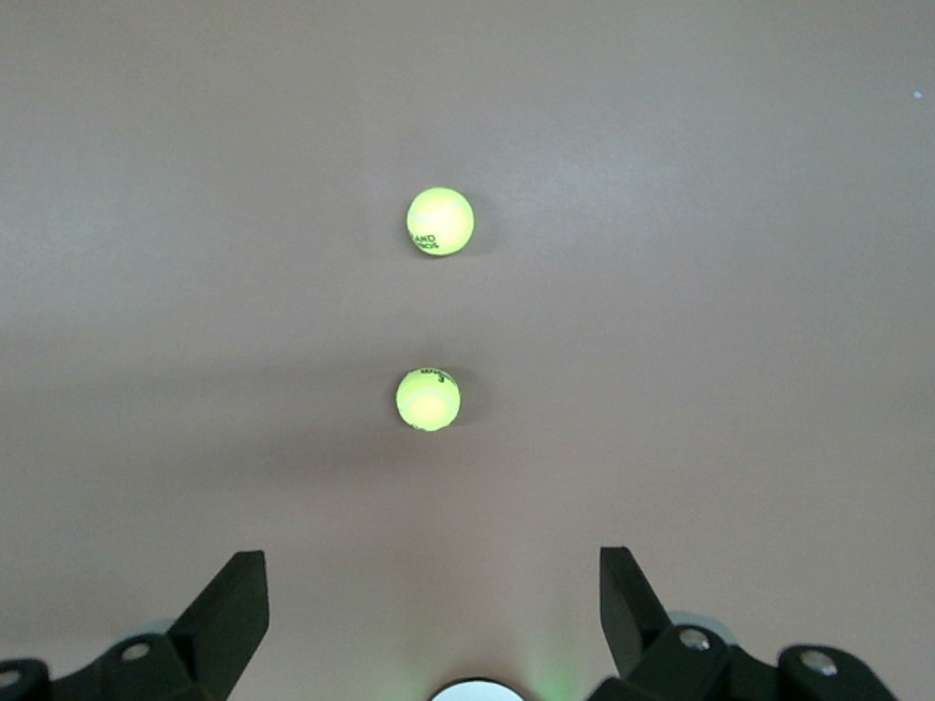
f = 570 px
(1) Distance from the end of the fingers to the tennis ball @ column 440, row 219, please. In inches, please. Just the number.
Solution: 17.1
